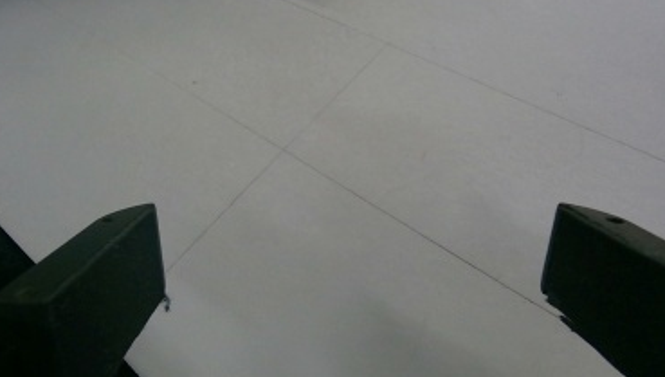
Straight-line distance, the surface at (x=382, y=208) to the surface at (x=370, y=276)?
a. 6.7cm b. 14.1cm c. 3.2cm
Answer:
c. 3.2cm
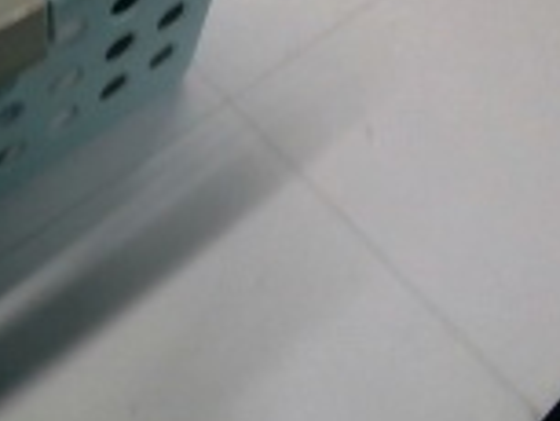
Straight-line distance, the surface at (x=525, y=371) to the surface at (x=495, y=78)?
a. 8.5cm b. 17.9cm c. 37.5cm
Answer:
a. 8.5cm
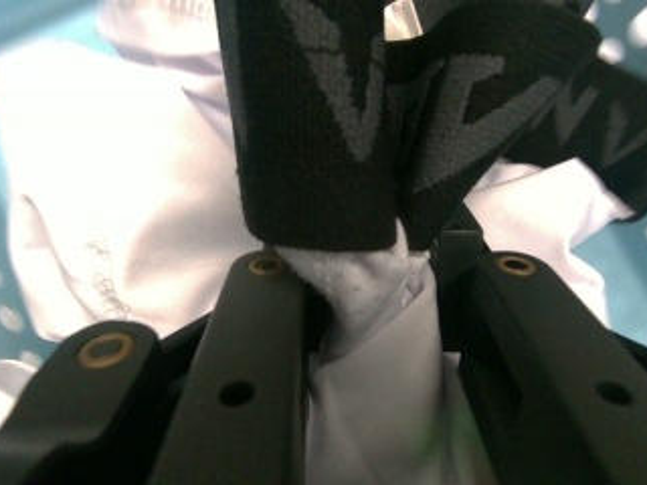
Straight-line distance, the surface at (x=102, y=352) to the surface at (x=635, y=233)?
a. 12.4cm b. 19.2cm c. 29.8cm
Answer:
b. 19.2cm
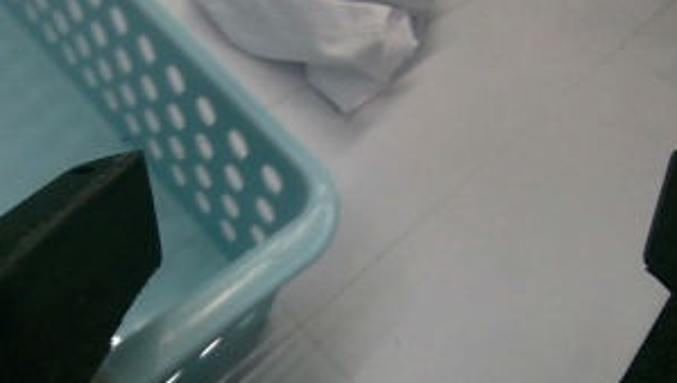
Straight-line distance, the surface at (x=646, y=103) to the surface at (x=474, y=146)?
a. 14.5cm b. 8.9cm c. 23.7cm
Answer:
a. 14.5cm
